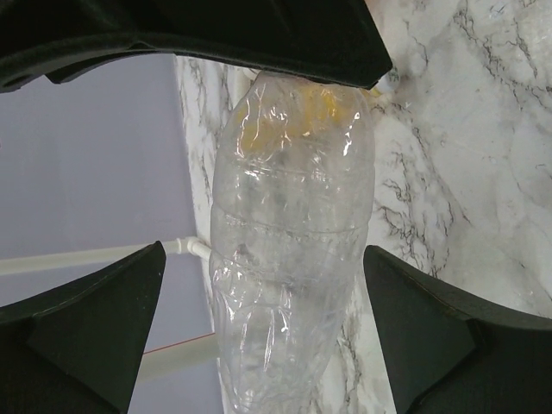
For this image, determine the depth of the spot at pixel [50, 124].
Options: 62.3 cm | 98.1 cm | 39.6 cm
62.3 cm
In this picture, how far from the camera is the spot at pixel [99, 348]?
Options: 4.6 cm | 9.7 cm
9.7 cm
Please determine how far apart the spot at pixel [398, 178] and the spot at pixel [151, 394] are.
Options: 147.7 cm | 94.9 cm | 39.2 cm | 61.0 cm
61.0 cm
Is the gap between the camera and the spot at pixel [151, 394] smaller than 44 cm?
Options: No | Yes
No
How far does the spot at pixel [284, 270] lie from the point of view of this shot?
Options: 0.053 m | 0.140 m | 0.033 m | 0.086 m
0.140 m
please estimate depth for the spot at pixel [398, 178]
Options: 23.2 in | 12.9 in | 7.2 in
12.9 in
